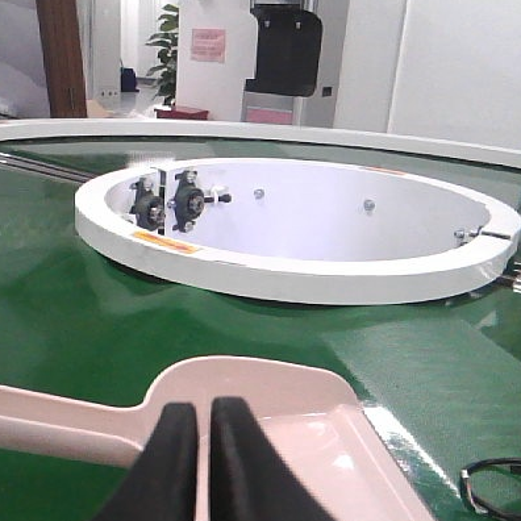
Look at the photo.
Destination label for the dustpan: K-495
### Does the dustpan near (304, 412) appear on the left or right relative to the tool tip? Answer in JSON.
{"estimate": "right"}

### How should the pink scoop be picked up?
Grip it firmly by its long handle and keep the pan level as you lift.

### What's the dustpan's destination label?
K-495

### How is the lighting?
Bright, with some glare

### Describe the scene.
A pale pink dustpan-like object lies on a shiny green surface in front of the dark gripper fingers. Behind it is a large white ring with black fittings inside. The background shows white walls, a leafy plant and a pink sheet on the wall.

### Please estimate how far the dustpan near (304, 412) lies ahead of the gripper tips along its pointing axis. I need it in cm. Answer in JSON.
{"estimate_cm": 27.6}

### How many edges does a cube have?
A cube has 12 edges.

